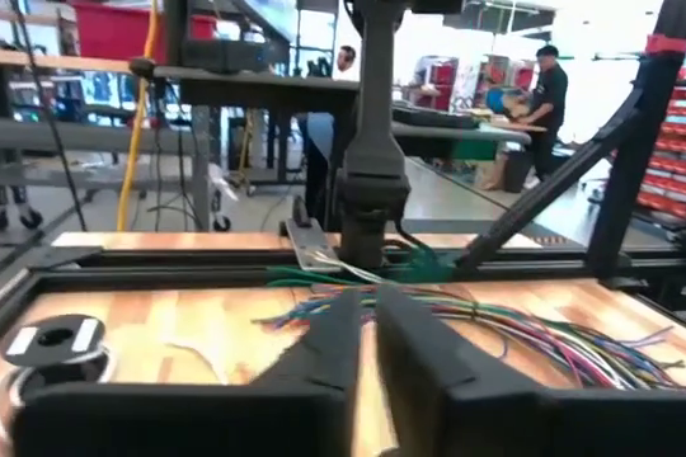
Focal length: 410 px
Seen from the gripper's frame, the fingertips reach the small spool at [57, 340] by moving 9 inches to the left, 5 inches down and 7 inches forward.
